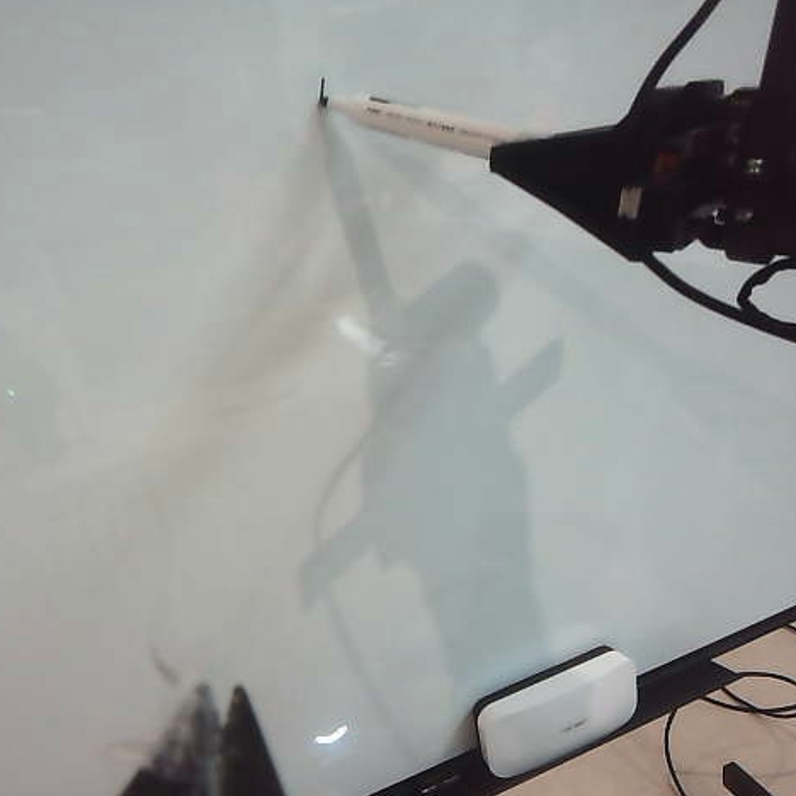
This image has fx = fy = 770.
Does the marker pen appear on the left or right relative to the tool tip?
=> right
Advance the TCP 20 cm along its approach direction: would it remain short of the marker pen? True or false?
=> true
